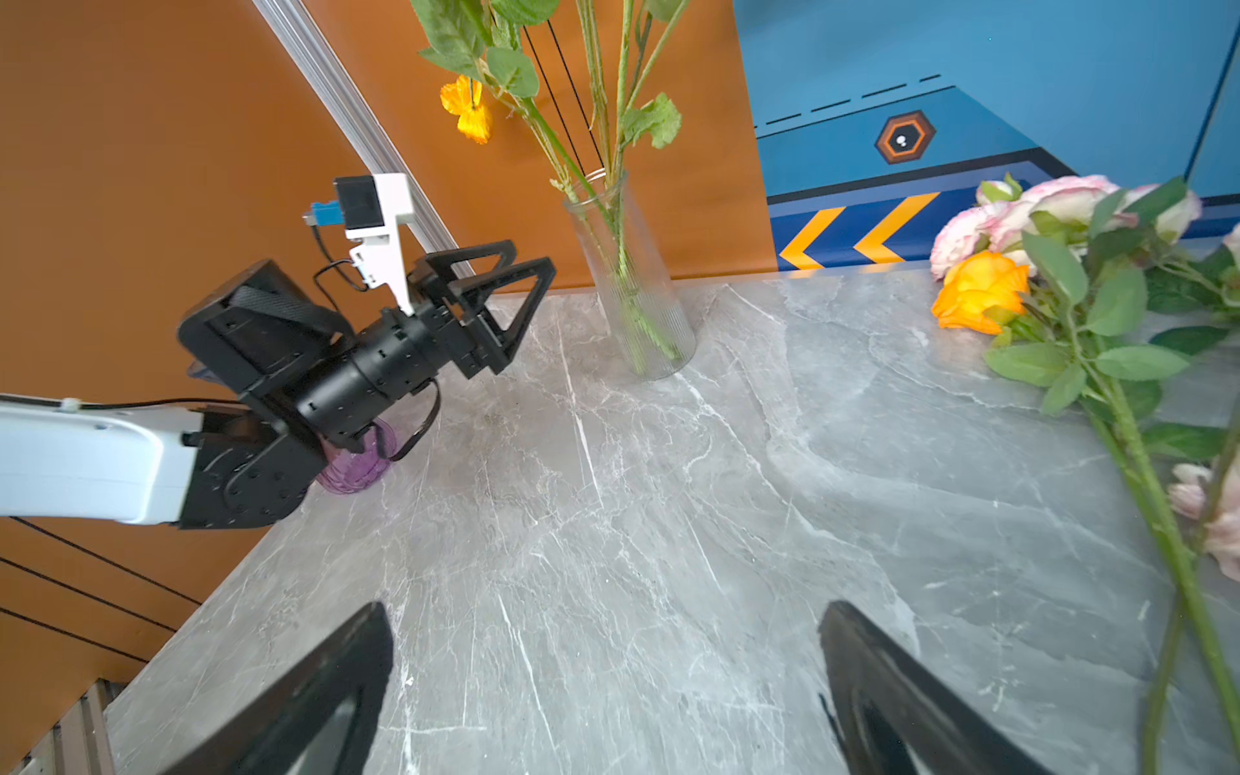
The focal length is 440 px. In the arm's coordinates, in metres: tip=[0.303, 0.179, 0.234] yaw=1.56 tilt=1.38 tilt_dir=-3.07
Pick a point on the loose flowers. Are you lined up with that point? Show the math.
Loose flowers: pixel (1074, 302)
Where the gripper would land if lowered straight down: below the picture
Error right in the picture: about 0.254 m
Error up in the picture: about 0.191 m
Picture right, in the arm's axes = (cos(yaw), sin(yaw)) = (cos(1.56), sin(1.56)) = (0.011, 1.000)
Picture up, in the arm's axes = (-sin(yaw), cos(yaw)) = (-1.000, 0.011)
Move = error right * picture right + error up * picture up = 0.254 * (0.011, 1.000) + 0.191 * (-1.000, 0.011) = (-0.188, 0.256) m
Goal = tip + move = (0.303, 0.179) + (-0.188, 0.256) = (0.115, 0.435) m
Distance to move = sqrt((-0.188)^2 + 0.256^2) = 0.318 m
Lined up (within 0.02 m)? 0.318 >= 0.02, so no
